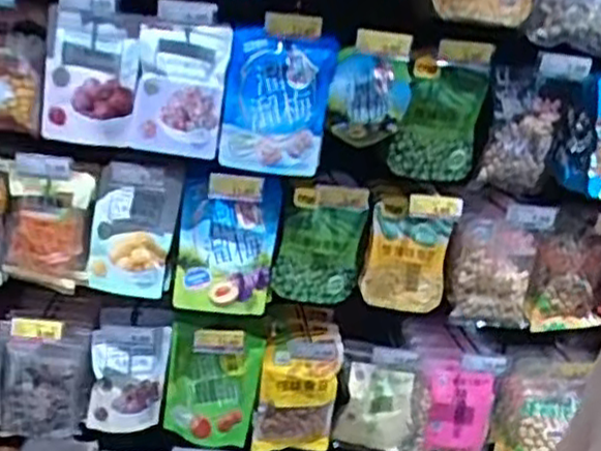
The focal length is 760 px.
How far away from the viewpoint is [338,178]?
163.9 centimetres

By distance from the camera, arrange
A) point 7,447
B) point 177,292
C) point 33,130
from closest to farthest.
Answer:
point 33,130 < point 177,292 < point 7,447

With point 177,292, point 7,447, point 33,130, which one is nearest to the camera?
point 33,130

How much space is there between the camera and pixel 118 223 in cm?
150.2

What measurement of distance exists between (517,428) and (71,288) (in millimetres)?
1034

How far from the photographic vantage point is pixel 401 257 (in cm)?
158.3

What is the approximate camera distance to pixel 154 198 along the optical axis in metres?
1.461

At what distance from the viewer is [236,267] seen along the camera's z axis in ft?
4.994

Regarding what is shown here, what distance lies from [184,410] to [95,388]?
19.8 centimetres

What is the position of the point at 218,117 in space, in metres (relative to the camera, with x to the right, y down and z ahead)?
(-0.153, -0.202, 1.414)

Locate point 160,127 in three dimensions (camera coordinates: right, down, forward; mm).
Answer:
(-250, -175, 1351)

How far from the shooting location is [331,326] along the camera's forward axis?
1710 millimetres

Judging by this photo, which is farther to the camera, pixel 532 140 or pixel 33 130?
pixel 532 140

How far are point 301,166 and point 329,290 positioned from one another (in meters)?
0.289

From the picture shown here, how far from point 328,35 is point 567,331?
0.911m

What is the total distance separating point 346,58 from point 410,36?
12.4cm

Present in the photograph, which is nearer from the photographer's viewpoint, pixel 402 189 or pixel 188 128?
pixel 188 128

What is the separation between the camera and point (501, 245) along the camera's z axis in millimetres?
1632

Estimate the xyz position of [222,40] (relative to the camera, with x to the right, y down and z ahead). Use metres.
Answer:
(-0.146, -0.347, 1.422)

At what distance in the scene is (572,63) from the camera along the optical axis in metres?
1.368

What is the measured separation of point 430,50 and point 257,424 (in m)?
0.874

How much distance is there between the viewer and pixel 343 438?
1725 mm
